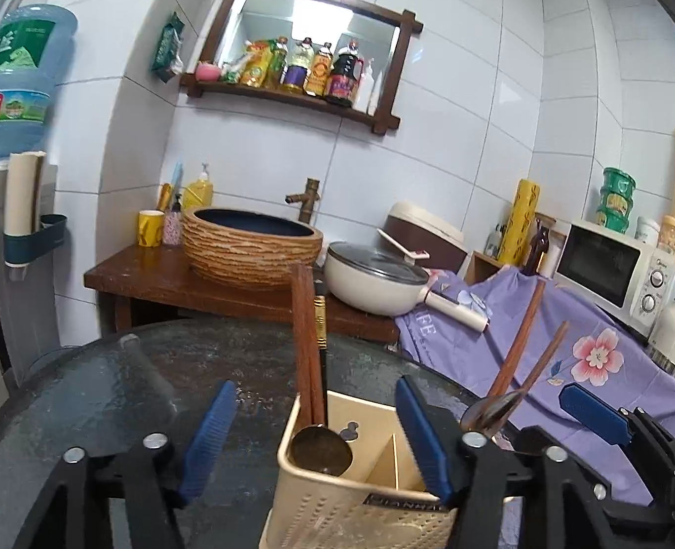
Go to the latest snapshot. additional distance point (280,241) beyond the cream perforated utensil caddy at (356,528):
52.8 cm
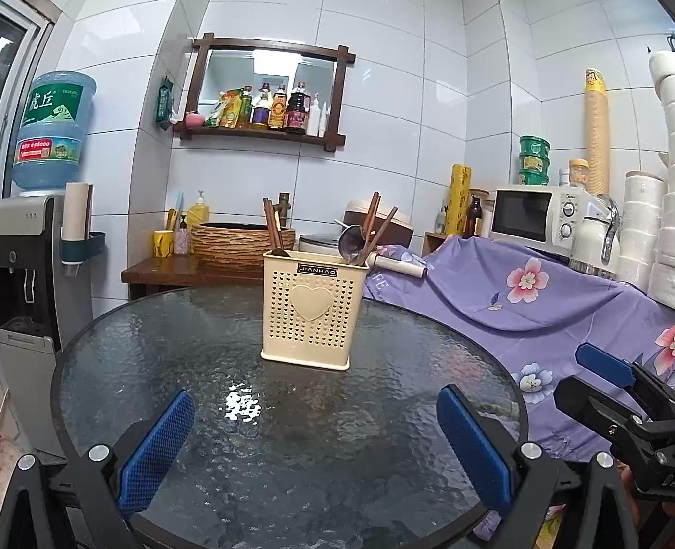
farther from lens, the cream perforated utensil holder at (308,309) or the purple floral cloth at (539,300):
the purple floral cloth
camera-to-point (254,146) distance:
126.2 cm
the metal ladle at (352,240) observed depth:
44.5 cm
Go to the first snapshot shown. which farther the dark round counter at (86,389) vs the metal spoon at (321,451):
the dark round counter
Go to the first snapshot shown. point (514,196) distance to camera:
120.4 cm
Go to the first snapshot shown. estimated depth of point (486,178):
115.3 cm
